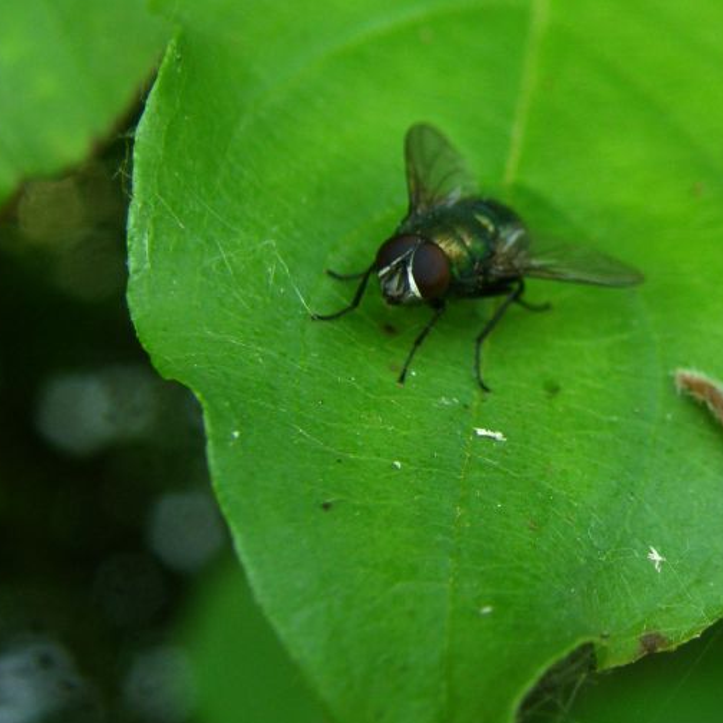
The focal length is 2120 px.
**With the gripper opened to 30 mm, will the metallic green fly at (466, 248) fit between the fingers?
A: Yes
B: No**
A: Yes

